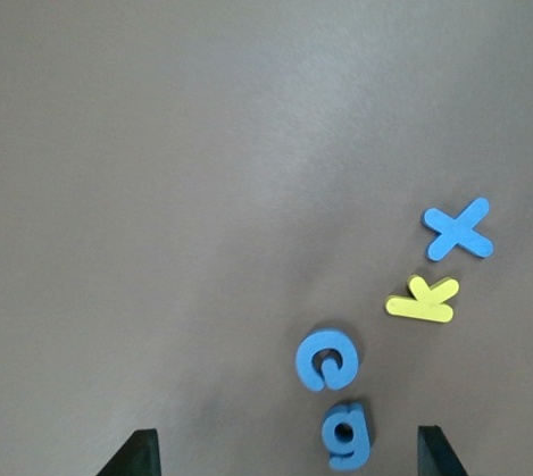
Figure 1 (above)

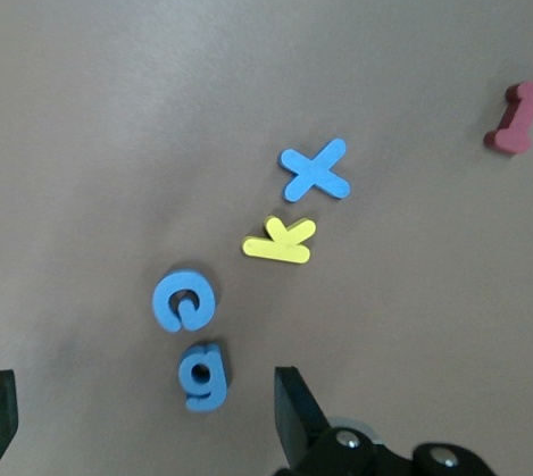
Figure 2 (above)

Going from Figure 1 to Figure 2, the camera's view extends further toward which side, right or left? Right.
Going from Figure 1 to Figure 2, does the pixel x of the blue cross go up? No.
